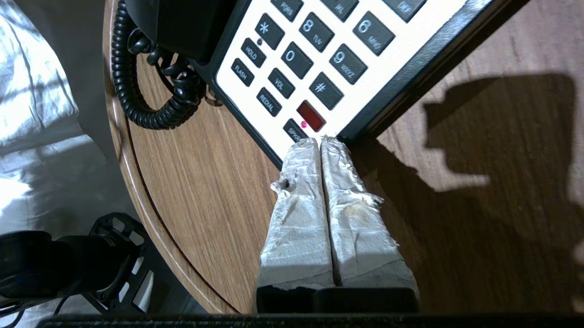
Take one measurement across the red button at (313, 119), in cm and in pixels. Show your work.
True size ≈ 1.5 cm
Opposite edges: (300, 105), (321, 127)
Size in the image = sqrt((321 - 300)^2 + (127 - 105)^2) = 30 px
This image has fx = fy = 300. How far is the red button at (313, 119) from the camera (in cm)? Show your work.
Depth = focal length * true size / size in the image = 300 * 1.5 / 30 = 15.0 cm
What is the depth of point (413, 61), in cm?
10.9
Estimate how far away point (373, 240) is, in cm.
8.3
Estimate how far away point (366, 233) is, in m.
0.08
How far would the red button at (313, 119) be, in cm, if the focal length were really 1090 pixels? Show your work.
Depth = focal length * true size / size in the image = 1090 * 1.5 / 30 = 54.5 cm
